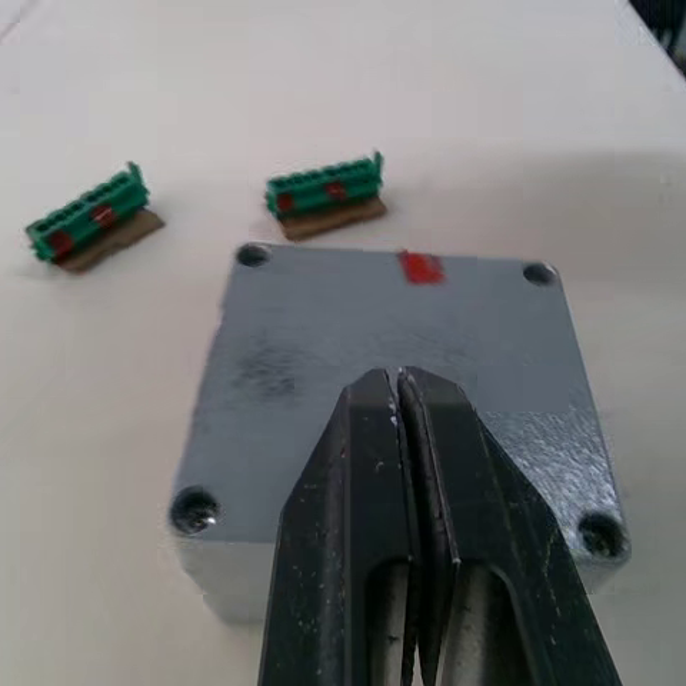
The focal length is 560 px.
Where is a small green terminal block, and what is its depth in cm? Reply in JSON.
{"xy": [72, 227], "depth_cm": 19.5}
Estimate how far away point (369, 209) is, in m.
0.222
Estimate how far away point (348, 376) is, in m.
0.111
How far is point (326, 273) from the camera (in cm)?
12.9
